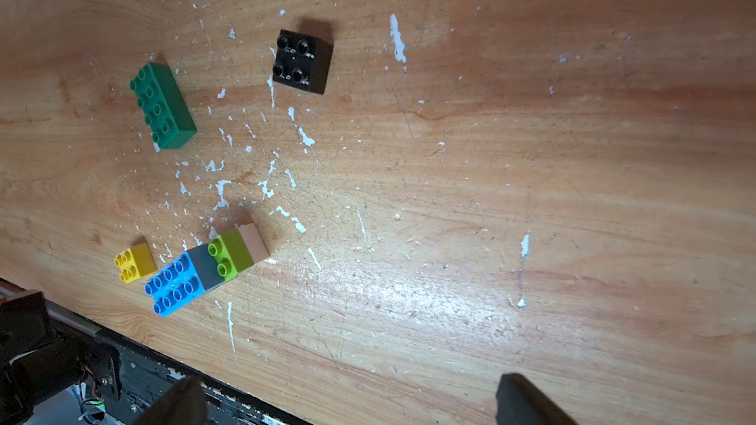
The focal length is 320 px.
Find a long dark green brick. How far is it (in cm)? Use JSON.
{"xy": [162, 105], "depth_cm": 27.9}
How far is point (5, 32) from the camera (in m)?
0.418
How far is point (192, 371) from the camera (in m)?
0.372
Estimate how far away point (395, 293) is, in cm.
23.2
